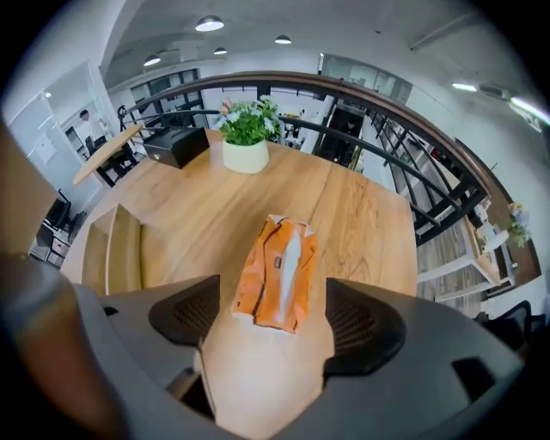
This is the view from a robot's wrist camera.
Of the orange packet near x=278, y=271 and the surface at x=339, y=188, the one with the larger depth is the surface at x=339, y=188.
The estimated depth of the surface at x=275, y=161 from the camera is 38.0 cm.
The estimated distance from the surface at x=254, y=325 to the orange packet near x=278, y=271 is 6.6 cm.
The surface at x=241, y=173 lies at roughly 34.5 cm from the camera.
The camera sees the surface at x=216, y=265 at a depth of 21.6 cm.
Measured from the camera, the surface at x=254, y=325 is 11.8 cm away.
